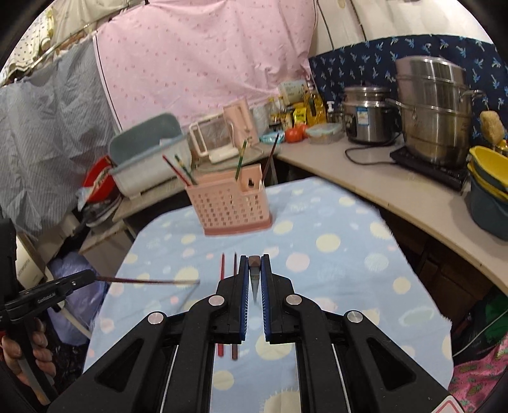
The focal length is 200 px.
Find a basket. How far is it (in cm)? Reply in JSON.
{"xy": [228, 207], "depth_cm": 46.9}
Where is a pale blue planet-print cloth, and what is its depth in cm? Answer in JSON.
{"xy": [327, 240], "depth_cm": 40.1}
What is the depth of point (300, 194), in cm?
59.5
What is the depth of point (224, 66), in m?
0.91
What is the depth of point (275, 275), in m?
0.10
